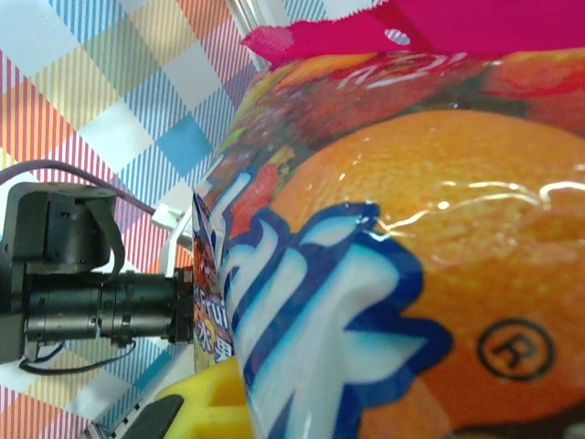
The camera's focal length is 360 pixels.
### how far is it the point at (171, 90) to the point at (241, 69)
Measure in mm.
Looks like 159 mm.

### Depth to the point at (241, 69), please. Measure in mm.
Around 711 mm.

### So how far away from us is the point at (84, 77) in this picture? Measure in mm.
Close to 524 mm.

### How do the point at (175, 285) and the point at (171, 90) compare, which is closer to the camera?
The closer one is the point at (175, 285).

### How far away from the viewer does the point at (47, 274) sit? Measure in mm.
Depth: 277 mm.

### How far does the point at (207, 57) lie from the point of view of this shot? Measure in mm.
653 mm.

